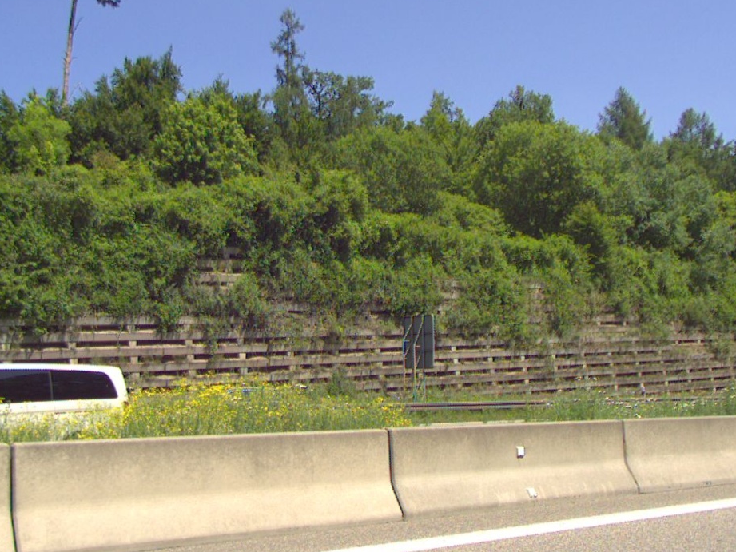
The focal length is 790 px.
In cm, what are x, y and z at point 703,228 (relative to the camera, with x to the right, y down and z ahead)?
(2150, -282, 5498)

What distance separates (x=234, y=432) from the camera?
6.50 metres

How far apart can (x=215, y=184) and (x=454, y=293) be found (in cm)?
1375

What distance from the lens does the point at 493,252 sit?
43.4 metres

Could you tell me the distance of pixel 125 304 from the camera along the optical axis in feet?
97.5

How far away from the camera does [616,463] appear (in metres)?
9.40

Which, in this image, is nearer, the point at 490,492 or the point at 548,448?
the point at 490,492

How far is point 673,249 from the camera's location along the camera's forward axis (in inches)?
2517

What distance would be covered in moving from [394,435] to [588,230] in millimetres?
43288

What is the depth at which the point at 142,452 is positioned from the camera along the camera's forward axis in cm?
595

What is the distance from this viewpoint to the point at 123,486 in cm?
578

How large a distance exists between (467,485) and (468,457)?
0.93 feet

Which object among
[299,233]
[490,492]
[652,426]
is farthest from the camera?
[299,233]

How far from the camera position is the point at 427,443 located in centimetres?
785

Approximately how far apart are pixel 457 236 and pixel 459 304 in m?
3.60

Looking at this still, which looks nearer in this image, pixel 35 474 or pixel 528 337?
pixel 35 474

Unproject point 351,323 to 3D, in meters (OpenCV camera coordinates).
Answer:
(-0.83, 2.13, 36.25)

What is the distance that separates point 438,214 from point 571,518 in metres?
42.0

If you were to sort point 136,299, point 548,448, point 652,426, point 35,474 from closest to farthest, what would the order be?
point 35,474, point 548,448, point 652,426, point 136,299

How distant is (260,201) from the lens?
34.5 meters

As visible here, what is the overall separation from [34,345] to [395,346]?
55.5 ft

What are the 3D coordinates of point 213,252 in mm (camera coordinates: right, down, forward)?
(-6565, -960, 33119)

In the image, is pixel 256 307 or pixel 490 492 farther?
pixel 256 307
